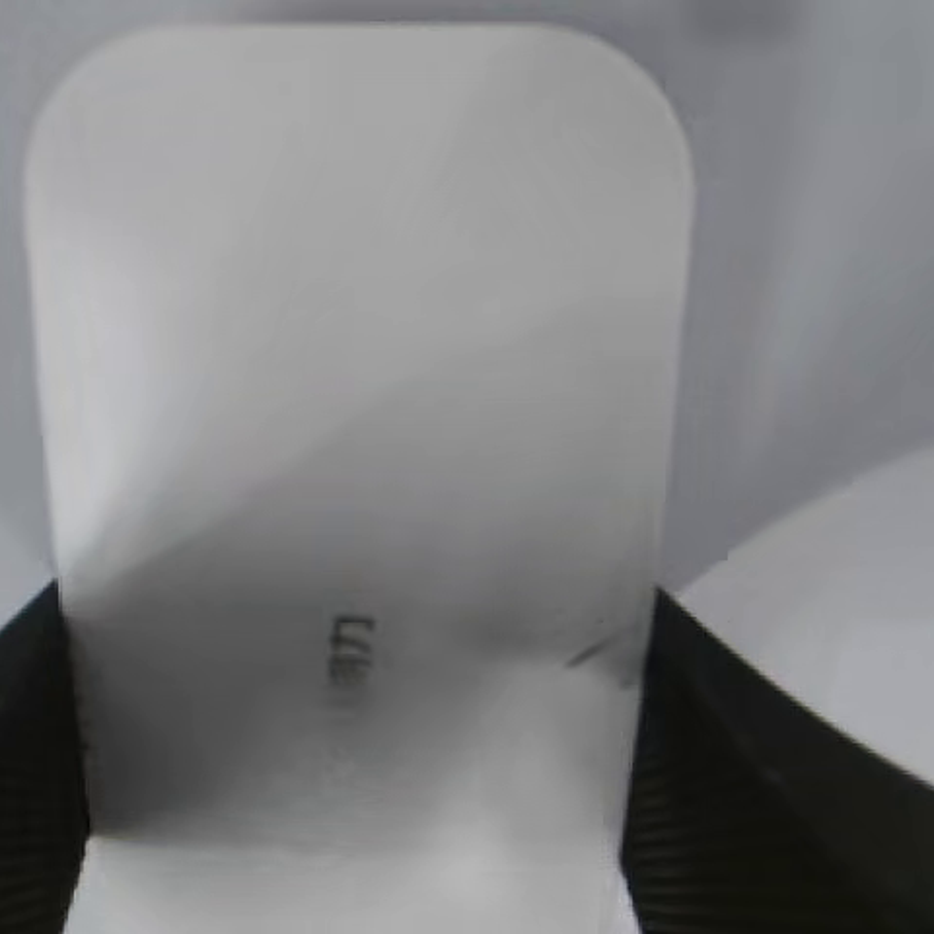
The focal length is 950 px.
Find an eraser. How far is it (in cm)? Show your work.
Location: (357, 349)
Opposite edges: (49, 479), (666, 479)
Size in the image = 666 - 49 = 617 px
True size ≈ 6.1 cm
Distance from the camera = focal length · true size / size in the image = 950 · 6.1 / 617 = 9.4 cm
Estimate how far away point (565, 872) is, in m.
0.10
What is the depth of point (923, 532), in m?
0.12
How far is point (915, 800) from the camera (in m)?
0.07
